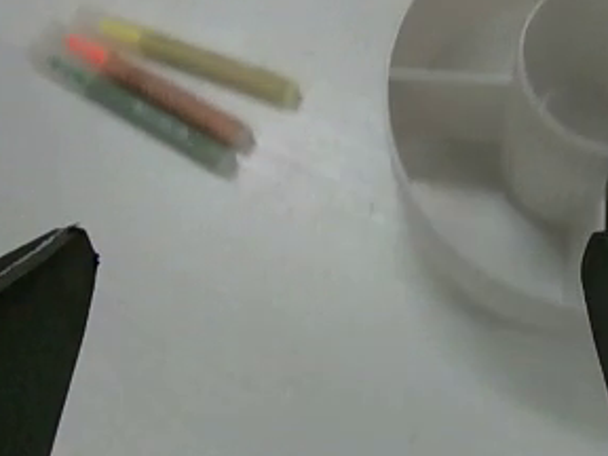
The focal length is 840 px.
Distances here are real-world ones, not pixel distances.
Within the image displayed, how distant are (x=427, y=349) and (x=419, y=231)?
51 mm

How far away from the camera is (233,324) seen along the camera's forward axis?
36.4 centimetres

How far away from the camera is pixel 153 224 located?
379 millimetres

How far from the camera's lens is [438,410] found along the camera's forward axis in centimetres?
34.3

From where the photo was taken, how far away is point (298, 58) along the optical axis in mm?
388

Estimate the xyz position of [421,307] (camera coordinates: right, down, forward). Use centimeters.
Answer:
(4.9, 3.3, 35.4)

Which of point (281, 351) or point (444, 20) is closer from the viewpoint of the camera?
point (444, 20)

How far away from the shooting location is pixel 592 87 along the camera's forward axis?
0.274 metres

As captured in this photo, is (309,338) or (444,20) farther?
(309,338)

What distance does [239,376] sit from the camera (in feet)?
1.174

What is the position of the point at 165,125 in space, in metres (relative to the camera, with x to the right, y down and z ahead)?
(-0.063, -0.047, 0.380)

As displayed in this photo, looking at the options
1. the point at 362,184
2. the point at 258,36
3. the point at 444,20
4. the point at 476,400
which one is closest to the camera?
the point at 444,20

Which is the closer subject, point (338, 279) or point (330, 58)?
point (338, 279)

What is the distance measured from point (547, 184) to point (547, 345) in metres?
0.089

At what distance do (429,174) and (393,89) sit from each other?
6.7 cm

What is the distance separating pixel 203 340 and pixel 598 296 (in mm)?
244

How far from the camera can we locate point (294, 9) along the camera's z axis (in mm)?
395

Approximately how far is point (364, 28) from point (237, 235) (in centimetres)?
11.4

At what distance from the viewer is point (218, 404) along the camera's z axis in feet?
1.170

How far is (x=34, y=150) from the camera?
0.396 meters

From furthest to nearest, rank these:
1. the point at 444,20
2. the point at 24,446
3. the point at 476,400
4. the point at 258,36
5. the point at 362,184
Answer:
the point at 258,36
the point at 362,184
the point at 476,400
the point at 444,20
the point at 24,446

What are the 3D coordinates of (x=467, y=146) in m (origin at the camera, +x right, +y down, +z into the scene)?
(0.066, -0.033, 0.330)

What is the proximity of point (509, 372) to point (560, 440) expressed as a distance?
3.2 centimetres
